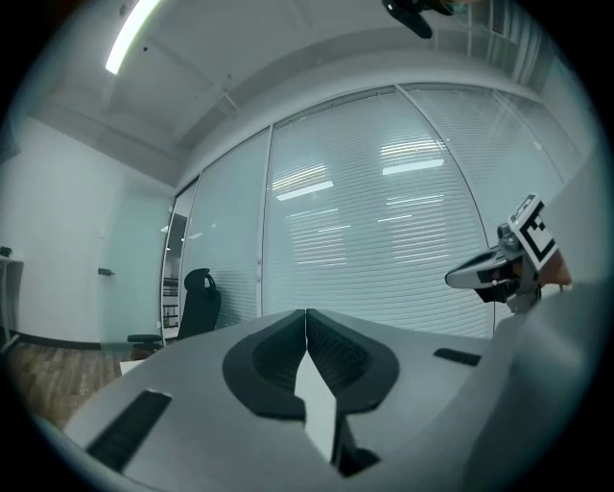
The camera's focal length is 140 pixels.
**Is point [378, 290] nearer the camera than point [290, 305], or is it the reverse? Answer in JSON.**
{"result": "point [378, 290]"}

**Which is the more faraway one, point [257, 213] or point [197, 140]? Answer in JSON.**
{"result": "point [197, 140]"}

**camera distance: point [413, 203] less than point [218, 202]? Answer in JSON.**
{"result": true}

